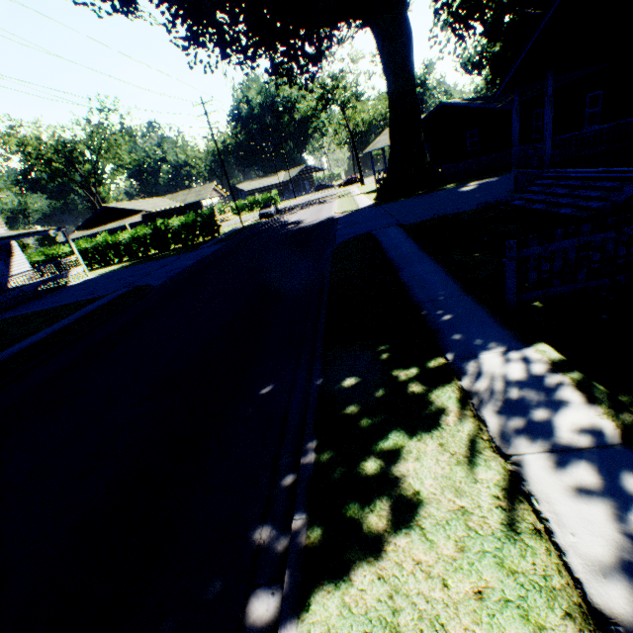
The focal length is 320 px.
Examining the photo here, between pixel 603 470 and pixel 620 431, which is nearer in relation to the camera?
pixel 603 470

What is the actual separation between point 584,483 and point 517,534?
807 mm

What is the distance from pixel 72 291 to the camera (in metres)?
22.5

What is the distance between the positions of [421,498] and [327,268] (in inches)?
347

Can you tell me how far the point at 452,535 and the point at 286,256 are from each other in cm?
1361

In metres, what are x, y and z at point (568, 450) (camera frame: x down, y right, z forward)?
(1.28, 2.41, 3.03)

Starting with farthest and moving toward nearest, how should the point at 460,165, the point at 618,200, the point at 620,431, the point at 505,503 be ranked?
the point at 460,165 → the point at 618,200 → the point at 620,431 → the point at 505,503

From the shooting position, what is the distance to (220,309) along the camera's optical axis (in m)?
10.1

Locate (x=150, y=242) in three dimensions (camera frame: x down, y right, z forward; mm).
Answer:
(-7690, -17290, 33031)

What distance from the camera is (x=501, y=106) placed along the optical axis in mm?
22125

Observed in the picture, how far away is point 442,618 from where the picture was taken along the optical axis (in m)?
2.16

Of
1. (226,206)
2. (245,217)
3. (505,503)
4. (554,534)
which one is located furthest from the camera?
(226,206)

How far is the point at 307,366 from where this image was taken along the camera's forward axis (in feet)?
18.9

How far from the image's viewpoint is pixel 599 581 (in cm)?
214

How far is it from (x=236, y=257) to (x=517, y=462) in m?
17.3

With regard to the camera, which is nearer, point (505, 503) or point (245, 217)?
point (505, 503)

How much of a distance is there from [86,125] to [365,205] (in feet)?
259

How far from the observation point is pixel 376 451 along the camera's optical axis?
3.54m

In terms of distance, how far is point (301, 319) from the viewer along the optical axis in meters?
7.77

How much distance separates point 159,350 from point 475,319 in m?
7.35

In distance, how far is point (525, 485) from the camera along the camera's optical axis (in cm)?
283

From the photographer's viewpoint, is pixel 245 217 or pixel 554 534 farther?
pixel 245 217

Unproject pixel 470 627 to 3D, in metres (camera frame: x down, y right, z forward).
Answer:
(2.05, 1.01, 2.09)
